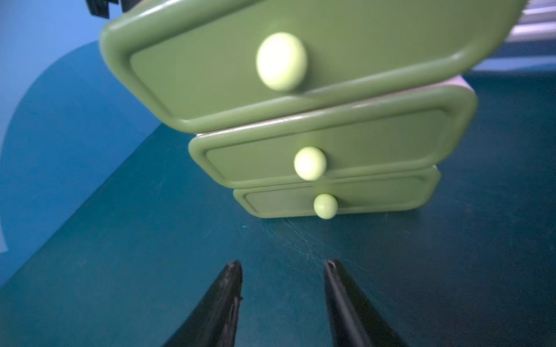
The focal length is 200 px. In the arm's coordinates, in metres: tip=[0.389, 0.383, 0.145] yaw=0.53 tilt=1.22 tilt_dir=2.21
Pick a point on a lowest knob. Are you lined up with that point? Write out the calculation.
Lowest knob: pixel (325, 205)
Going straight down, the gripper lands at: (315, 320)
Error right in the picture: about 0.028 m
Error up in the picture: about 0.076 m
Picture right, in the arm's axes = (cos(yaw), sin(yaw)) = (cos(0.53), sin(0.53)) = (0.863, 0.506)
Picture up, in the arm's axes = (-sin(yaw), cos(yaw)) = (-0.506, 0.863)
Move = error right * picture right + error up * picture up = 0.028 * (0.863, 0.506) + 0.076 * (-0.506, 0.863) = (-0.014, 0.080) m
Target = tip + move = (0.389, 0.383) + (-0.014, 0.080) = (0.375, 0.463) m
Distance to move = sqrt((-0.014)^2 + 0.080^2) = 0.081 m
Lined up (within 0.02 m)? 0.081 >= 0.02, so no
